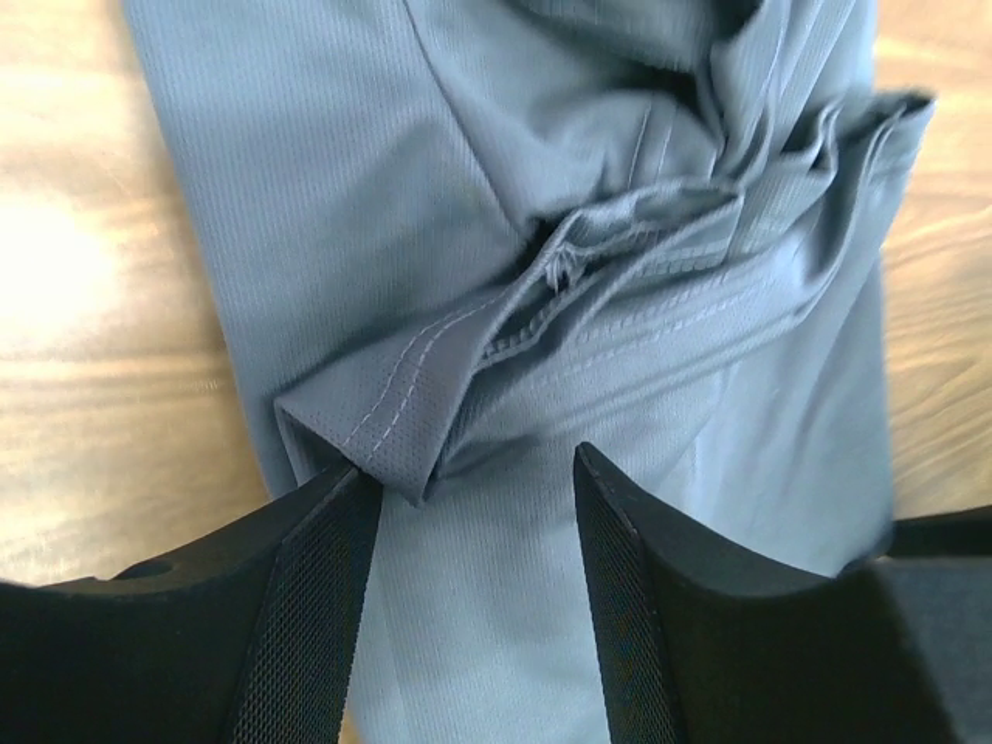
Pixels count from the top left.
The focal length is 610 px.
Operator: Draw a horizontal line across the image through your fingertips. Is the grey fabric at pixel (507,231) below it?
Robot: No.
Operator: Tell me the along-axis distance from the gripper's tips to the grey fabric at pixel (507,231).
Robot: 4.2 cm.
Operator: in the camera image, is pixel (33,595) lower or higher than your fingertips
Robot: Lower.
